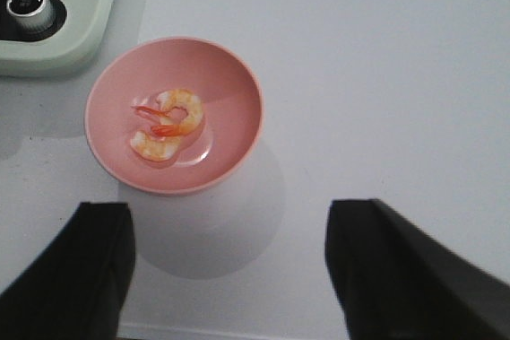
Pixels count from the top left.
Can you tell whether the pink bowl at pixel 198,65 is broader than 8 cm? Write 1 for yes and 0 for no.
1
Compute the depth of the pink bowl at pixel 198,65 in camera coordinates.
14.6 in.
